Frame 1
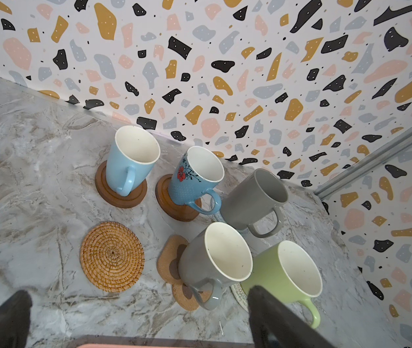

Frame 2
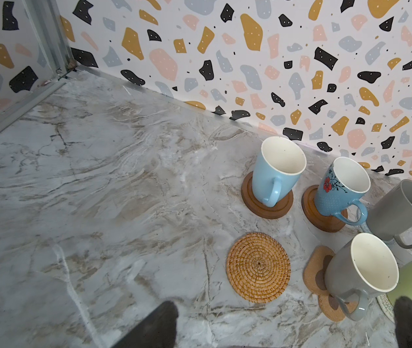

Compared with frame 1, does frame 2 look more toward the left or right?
Left.
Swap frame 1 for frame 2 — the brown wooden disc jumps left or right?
Right.
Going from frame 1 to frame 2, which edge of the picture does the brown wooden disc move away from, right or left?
Left.
